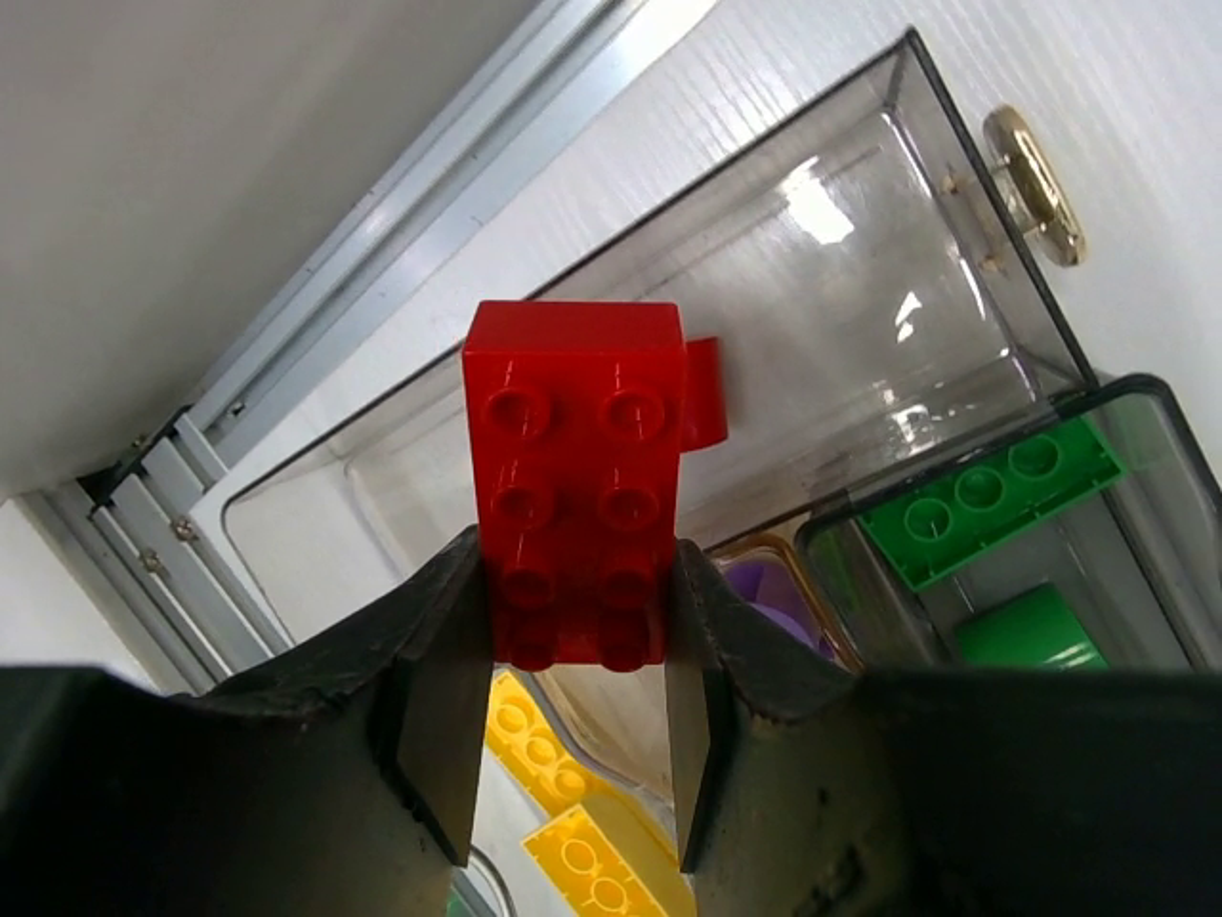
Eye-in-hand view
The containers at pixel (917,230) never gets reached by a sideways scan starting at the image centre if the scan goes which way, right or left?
left
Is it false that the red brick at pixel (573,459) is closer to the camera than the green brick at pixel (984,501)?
no
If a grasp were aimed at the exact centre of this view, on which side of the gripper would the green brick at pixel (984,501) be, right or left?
right
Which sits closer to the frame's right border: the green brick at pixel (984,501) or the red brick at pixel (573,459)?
the green brick
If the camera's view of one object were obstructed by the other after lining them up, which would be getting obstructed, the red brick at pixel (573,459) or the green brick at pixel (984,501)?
the green brick
